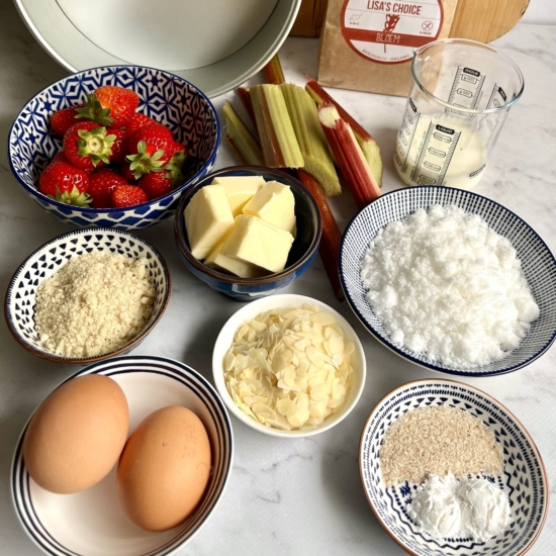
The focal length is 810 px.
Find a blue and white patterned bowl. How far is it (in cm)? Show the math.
Location: (154, 104)
Edge pixels: (8, 157), (216, 120)
Span in the image = √((216 − 8)² + (157 − 120)²) = 211 px
Physical span ≈ 13.8 cm
Depth = focal length × physical span / span in the image = 810 × 13.8 / 211 = 53.0 cm
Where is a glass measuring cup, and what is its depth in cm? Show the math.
Location: (454, 112)
Edge pixels: (425, 184), (482, 43)
Span in the image = √((482 − 425)² + (184 − 43)²) = 152 px
Physical span ≈ 10.1 cm
Depth = focal length × physical span / span in the image = 810 × 10.1 / 152 = 53.8 cm
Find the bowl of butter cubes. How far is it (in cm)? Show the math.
Location: (248, 230)
Edge pixels: (175, 234), (321, 226)
Span in the image = √((321 − 175)² + (234 − 226)²) = 146 px
Physical span ≈ 8.5 cm
Depth = focal length × physical span / span in the image = 810 × 8.5 / 146 = 47.2 cm
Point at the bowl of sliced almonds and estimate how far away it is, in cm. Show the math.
Location: (289, 365)
Edge pixels: (214, 347), (364, 383)
Span in the image = √((364 − 214)² + (383 − 347)²) = 154 px
Physical span ≈ 8.5 cm
Depth = focal length × physical span / span in the image = 810 × 8.5 / 154 = 44.7 cm
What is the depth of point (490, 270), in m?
0.48
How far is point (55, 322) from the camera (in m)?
0.45
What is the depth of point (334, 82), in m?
0.61
